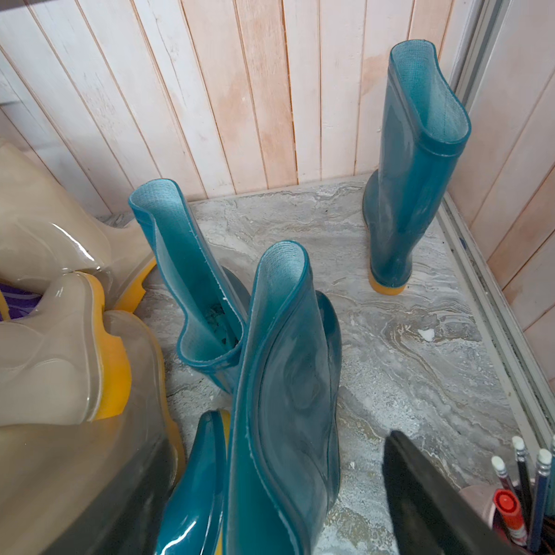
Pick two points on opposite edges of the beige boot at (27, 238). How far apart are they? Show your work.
Physical span ≈ 14.9 cm
Edges: (11, 284), (49, 176)
Span in the image = √((49 − 11)² + (284 − 176)²) = 114 px
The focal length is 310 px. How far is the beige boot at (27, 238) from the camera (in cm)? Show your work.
Distance = focal length × physical span / span in the image = 310 × 14.9 / 114 = 40.5 cm
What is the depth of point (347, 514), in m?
0.347
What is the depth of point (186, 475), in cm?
30.6
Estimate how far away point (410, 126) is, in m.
0.278
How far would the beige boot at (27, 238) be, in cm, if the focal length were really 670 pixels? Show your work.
Distance = focal length × physical span / span in the image = 670 × 14.9 / 114 = 87.6 cm
